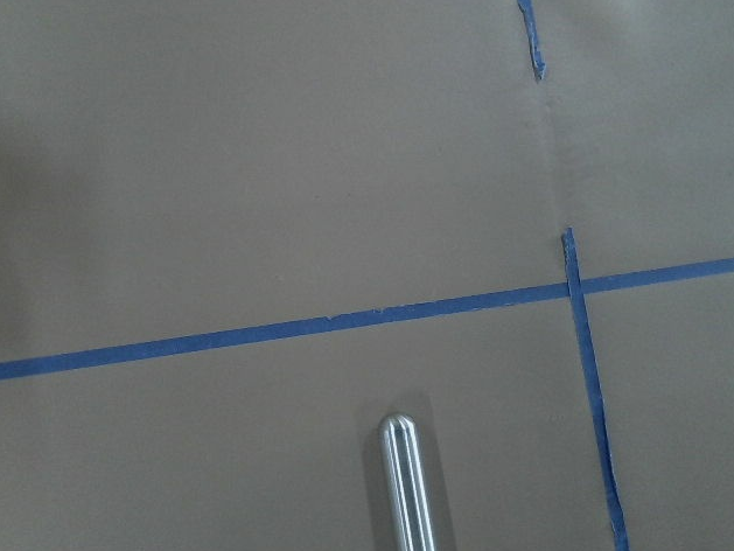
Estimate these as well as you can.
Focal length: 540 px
**Question:** distance camera the spot at 348,281
Answer in meters. Roughly is fine. Number only.
**Answer:** 0.35

**Question:** The spot at 245,538 is less than 0.2 m from camera, true? Answer yes or no.
**Answer:** no

**Question:** Can you measure the spot at 337,532 to the spot at 368,144? Answer in meters. Roughly is fine. Number only.
**Answer:** 0.25

**Question:** How far is the spot at 368,144 from me, looking through this camera? Answer in meters. Roughly is fine. Number only.
**Answer:** 0.36

**Question:** Where along the depth axis is the spot at 23,474, counting from the camera? Answer in meters. Roughly is fine. Number only.
**Answer:** 0.31

**Question:** How far away from the viewer does the spot at 465,335 sit? Answer in meters. Roughly is fine. Number only.
**Answer:** 0.35

**Question:** please estimate depth for the spot at 337,532
Answer in meters. Roughly is fine. Number only.
**Answer:** 0.33

